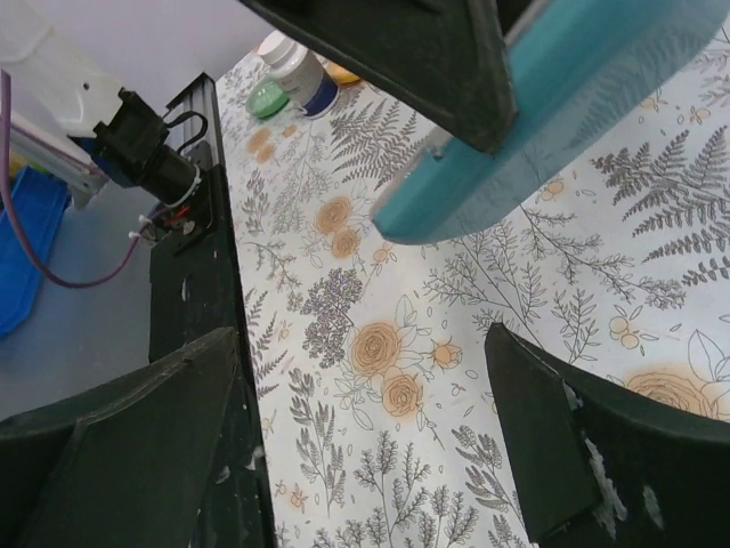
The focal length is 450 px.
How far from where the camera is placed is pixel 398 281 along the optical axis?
33.2cm

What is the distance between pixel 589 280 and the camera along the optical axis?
0.257 metres

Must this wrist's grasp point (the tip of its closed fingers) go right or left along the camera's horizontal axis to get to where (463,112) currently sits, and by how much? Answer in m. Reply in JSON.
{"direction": "right", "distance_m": 0.026}

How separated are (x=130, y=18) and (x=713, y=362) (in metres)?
0.836

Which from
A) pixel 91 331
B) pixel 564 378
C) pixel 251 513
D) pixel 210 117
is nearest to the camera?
pixel 564 378

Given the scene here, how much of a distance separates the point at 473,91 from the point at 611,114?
0.052 m

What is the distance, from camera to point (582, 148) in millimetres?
149

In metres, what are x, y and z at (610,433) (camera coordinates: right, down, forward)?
(0.041, 0.026, 0.074)

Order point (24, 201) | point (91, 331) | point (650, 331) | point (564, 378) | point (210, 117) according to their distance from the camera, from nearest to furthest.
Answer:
point (564, 378) < point (650, 331) < point (91, 331) < point (210, 117) < point (24, 201)

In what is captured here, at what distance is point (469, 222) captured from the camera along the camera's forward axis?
15.8 cm

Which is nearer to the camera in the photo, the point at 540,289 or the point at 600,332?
the point at 600,332

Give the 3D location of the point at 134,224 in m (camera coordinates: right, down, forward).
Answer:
(-0.338, -0.080, 0.650)

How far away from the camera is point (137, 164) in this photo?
48.9 centimetres

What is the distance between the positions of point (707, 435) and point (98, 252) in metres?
0.759

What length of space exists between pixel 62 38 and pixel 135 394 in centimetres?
47.0

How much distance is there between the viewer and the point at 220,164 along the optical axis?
580 millimetres

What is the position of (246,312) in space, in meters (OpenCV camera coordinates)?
(-0.109, 0.030, 0.411)

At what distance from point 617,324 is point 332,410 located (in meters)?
0.186

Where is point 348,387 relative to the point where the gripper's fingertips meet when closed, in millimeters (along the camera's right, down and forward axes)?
(-10, 56, 163)

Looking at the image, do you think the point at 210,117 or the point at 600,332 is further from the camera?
the point at 210,117

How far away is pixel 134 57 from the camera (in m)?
0.725

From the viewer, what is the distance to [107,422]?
0.075 m

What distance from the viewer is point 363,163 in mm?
421

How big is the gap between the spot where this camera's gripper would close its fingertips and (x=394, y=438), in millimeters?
151

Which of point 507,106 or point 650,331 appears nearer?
point 507,106

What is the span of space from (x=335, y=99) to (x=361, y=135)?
3.30 inches

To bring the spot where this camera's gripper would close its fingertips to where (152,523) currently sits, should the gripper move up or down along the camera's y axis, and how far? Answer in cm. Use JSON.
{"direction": "down", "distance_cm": 3.1}
